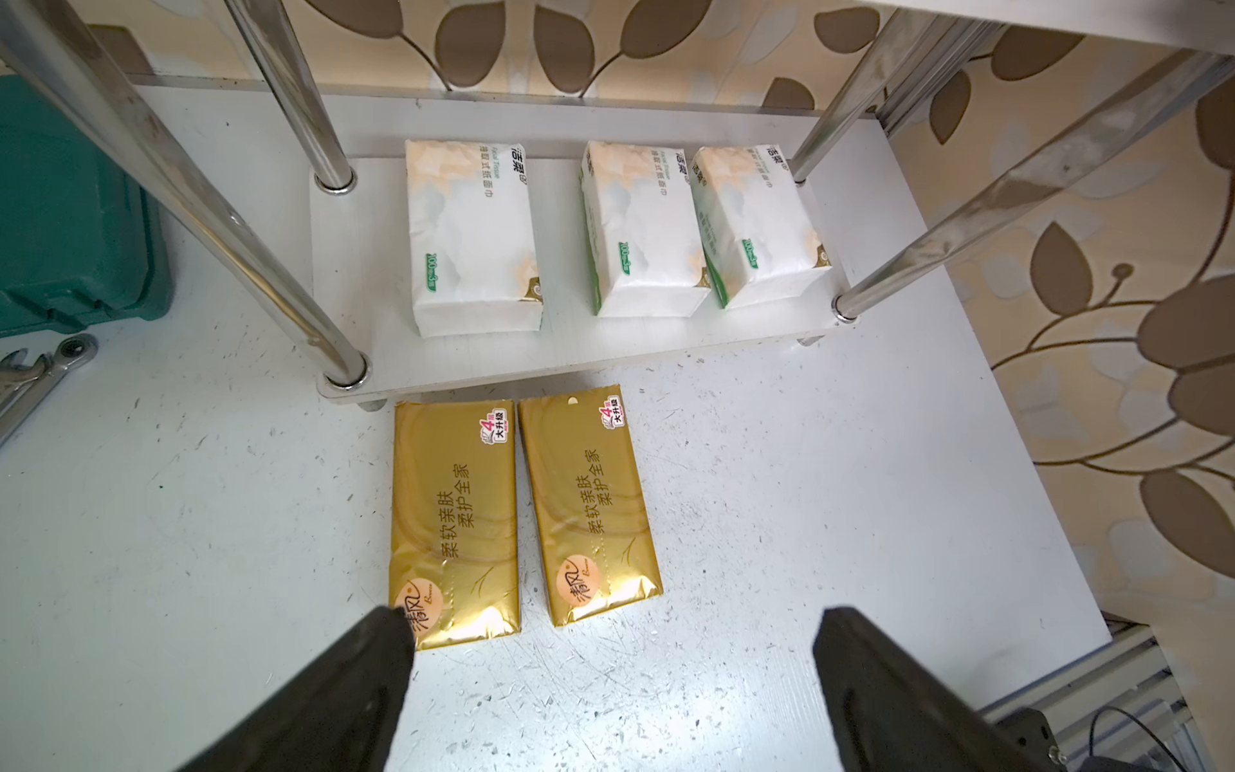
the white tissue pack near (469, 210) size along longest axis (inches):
5.3
